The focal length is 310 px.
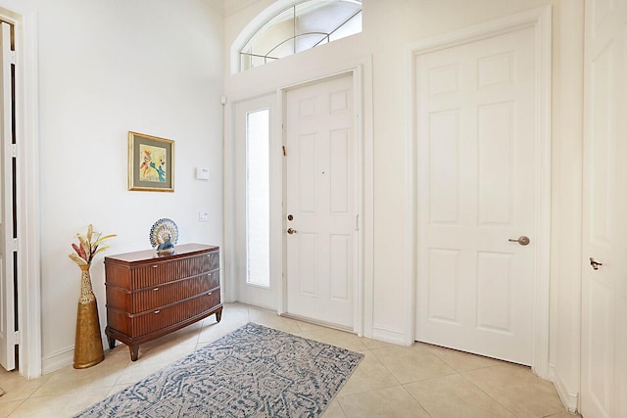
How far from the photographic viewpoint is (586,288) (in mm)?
1627

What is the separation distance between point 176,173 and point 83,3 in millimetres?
1414

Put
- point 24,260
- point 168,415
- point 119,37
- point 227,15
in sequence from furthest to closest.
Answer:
point 227,15 > point 119,37 > point 24,260 > point 168,415

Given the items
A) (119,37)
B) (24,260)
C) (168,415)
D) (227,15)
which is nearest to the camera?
(168,415)

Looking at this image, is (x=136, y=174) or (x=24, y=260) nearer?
(x=24, y=260)

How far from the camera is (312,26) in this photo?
9.95 ft

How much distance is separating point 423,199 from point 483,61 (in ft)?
3.51

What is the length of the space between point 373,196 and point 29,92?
8.09 feet

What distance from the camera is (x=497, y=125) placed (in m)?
2.20

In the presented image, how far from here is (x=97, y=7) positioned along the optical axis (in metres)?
2.38

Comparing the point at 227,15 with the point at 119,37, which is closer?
the point at 119,37

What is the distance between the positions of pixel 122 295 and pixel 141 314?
0.64ft

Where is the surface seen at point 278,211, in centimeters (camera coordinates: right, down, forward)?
(-35, 3, 317)

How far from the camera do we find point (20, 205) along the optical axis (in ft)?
6.54

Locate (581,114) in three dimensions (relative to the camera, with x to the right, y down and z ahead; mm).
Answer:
(1473, -522, 1719)

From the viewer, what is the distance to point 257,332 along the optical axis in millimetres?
2740

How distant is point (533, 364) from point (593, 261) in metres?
1.00

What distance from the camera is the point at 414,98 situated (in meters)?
2.46

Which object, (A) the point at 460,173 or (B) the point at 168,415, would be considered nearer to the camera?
(B) the point at 168,415

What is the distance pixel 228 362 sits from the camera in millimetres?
2221

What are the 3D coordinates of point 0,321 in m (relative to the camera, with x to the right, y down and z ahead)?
(-2.14, 0.77, 2.14)

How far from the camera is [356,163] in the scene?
265 cm

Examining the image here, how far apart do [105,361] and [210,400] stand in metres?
1.00
